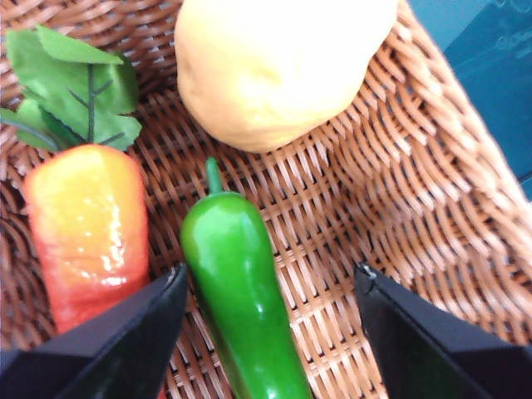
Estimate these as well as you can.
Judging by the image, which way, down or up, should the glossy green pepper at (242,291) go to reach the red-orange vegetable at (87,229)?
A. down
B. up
B. up
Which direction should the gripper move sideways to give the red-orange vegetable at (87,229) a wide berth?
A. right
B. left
A. right
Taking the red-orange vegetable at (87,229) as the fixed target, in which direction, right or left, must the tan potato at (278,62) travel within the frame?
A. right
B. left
B. left
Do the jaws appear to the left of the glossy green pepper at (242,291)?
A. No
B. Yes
A. No
